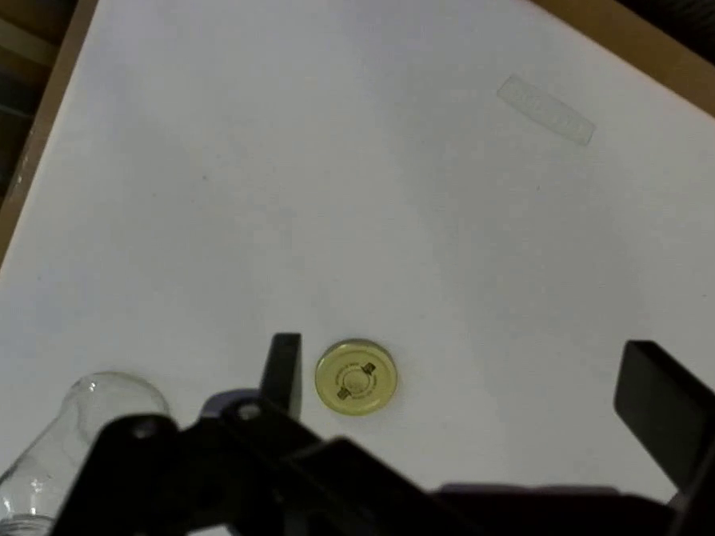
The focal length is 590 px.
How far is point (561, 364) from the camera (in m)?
0.48
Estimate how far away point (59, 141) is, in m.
0.40
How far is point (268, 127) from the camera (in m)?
0.40
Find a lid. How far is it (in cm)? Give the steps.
Location: (357, 377)
Endpoints: (314, 377), (397, 377)
Size in the image = 397 − 314 = 83 px
Physical size ≈ 6.6 cm
Distance = focal length × physical size ÷ size in the image = 590 × 6.6 ÷ 83 = 46.9 cm
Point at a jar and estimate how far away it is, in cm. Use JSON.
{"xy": [40, 471], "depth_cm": 33.9}
